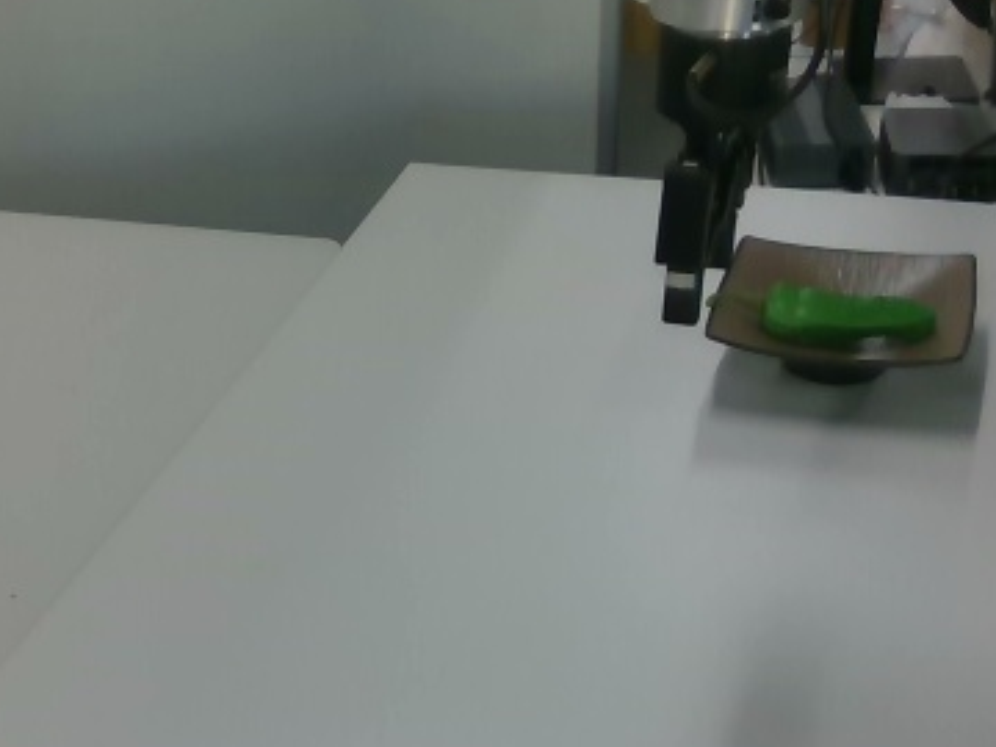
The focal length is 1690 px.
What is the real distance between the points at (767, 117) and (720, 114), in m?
0.030
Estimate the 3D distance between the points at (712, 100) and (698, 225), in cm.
7.0
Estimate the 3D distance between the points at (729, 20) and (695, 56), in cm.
3.0
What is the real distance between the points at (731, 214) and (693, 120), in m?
0.117
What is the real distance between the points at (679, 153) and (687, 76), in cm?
5.6
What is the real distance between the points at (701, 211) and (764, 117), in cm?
6.8
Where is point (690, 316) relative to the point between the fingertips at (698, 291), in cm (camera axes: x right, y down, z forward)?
-1.6, 2.4, -4.7
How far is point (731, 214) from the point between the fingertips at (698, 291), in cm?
5.7
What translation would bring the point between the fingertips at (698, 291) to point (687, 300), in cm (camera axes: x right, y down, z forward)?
-1.9, 1.6, -5.4
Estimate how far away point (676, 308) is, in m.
1.021
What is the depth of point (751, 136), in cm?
106.1
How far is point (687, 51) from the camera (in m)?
0.956
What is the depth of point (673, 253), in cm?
98.6
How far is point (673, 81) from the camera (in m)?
0.972
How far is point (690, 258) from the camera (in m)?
0.980
